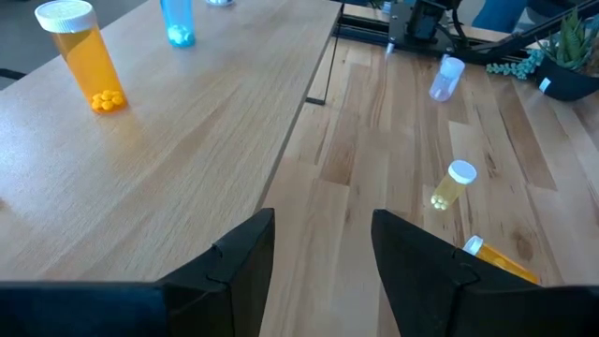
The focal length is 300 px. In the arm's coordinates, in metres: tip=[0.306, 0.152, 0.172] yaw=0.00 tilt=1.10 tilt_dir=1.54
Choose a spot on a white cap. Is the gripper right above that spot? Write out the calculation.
White cap: at (65, 15)
Where the gripper would land: below the picture
Error right in the picture ≈ -0.134 m
Error up in the picture ≈ 0.103 m
Picture right, in the arm's axes = (cos(yaw), sin(yaw)) = (cos(0.00), sin(0.00)) = (1.000, 0.000)
Picture up, in the arm's axes = (-sin(yaw), cos(yaw)) = (0.000, 1.000)
Move = error right × picture right + error up × picture up = -0.134 × (1.000, 0.000) + 0.103 × (0.000, 1.000) = (-0.134, 0.103) m
Goal = tip + move = (0.306, 0.152) + (-0.134, 0.103) = (0.172, 0.255) m
Length of the move = √((-0.134)² + 0.103²) = 0.169 m
Lined up (within 0.02 m)? 0.169 ≥ 0.02, so no
